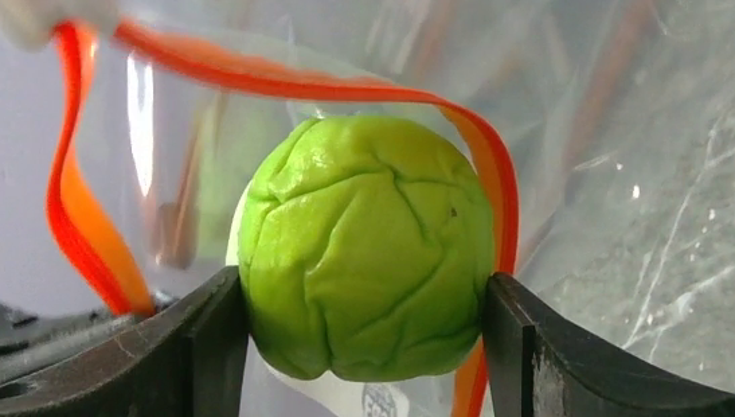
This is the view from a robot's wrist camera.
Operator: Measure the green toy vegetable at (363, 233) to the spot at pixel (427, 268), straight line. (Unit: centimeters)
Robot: around 1.6 cm
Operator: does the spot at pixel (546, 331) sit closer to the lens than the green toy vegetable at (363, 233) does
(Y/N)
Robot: Y
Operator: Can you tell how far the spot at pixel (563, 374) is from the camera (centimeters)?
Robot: around 8.1 cm
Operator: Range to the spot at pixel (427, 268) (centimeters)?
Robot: around 12.4 cm
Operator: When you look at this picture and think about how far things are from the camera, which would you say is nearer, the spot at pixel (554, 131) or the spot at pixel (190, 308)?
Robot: the spot at pixel (190, 308)
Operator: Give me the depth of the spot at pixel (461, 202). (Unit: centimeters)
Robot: around 13.0 cm
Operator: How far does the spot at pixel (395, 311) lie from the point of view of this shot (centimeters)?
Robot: around 12.4 cm
